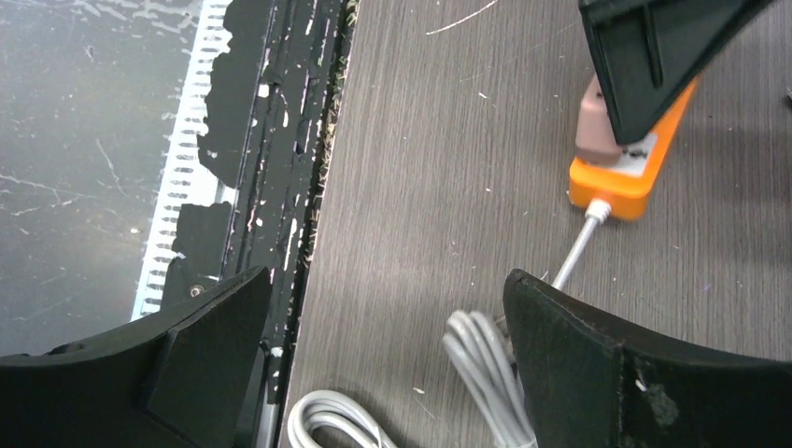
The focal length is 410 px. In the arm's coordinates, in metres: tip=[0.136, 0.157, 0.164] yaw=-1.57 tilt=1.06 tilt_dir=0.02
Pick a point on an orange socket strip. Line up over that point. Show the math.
Orange socket strip: at (619, 184)
Going straight down, the gripper lands at: (396, 291)
Gap right in the image ≈ 0.141 m
Gap up in the image ≈ 0.062 m
Image right, in the arm's axes = (cos(yaw), sin(yaw)) = (cos(-1.57), sin(-1.57)) = (0.001, -1.000)
Image up, in the arm's axes = (-sin(yaw), cos(yaw)) = (1.000, 0.001)
Move = gap right * image right + gap up * image up = 0.141 * (0.001, -1.000) + 0.062 * (1.000, 0.001) = (0.062, -0.141) m
New position = tip + move = (0.136, 0.157) + (0.062, -0.141) = (0.198, 0.016) m
Length of the move = sqrt(0.062^2 + (-0.141)^2) = 0.154 m
Lined up to begin with (within 0.02 m)? 0.154 >= 0.02, so no
